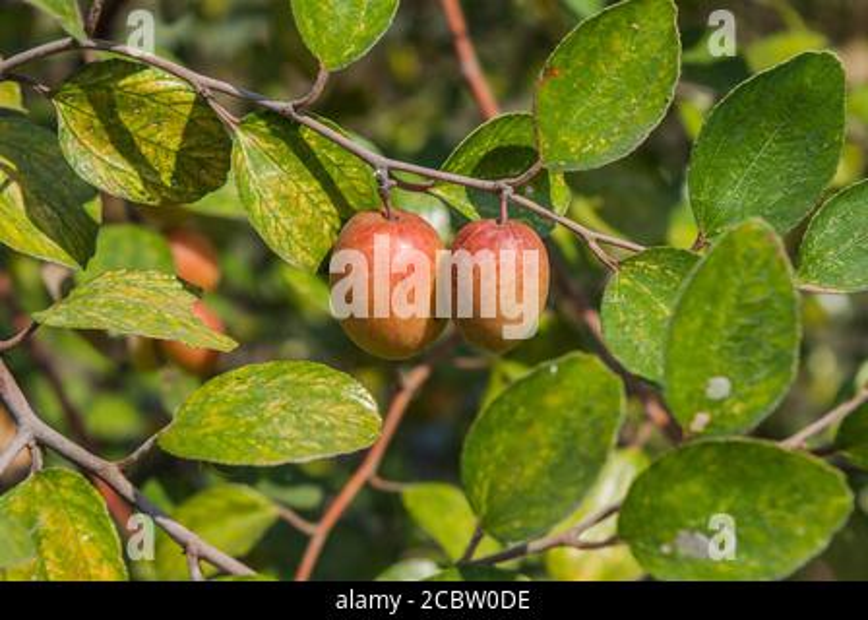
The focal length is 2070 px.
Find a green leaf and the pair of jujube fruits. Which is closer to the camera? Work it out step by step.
Green leaf: at (739, 496), depth ≈ 40.2 cm
Pair of jujube fruits: at (469, 287), depth ≈ 45.8 cm
Comparison: 40.2 < 45.8
Answer: green leaf
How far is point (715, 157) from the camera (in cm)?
46.9
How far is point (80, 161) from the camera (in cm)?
47.6
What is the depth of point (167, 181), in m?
0.482
